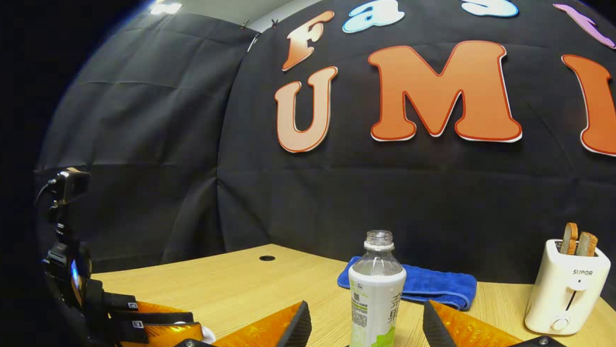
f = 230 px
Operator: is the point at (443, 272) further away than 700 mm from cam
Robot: no
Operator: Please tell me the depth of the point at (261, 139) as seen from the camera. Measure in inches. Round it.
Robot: 34 in
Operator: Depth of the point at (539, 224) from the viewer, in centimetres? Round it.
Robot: 27 cm
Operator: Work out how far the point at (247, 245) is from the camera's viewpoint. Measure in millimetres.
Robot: 900 mm
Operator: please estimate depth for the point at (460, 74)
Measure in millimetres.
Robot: 399 mm
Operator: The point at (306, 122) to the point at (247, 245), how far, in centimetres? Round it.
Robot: 61 cm
